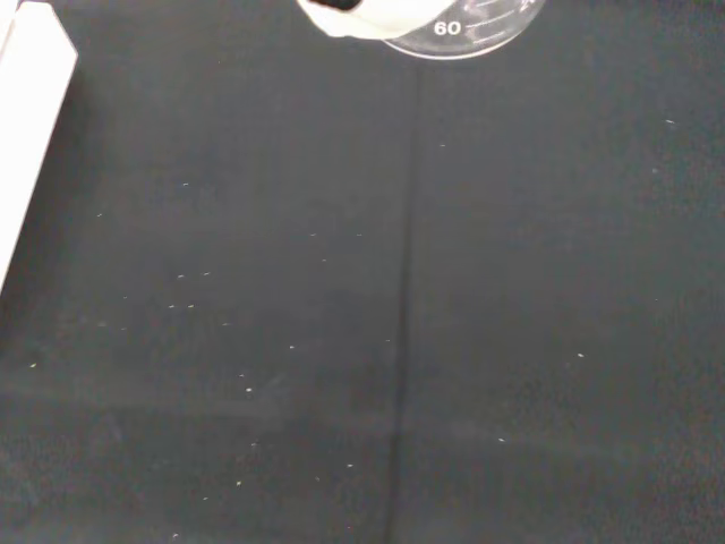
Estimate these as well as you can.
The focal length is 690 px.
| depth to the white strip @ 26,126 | 43.7cm |
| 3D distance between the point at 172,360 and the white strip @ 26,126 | 17.5cm |
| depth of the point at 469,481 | 39.3cm |
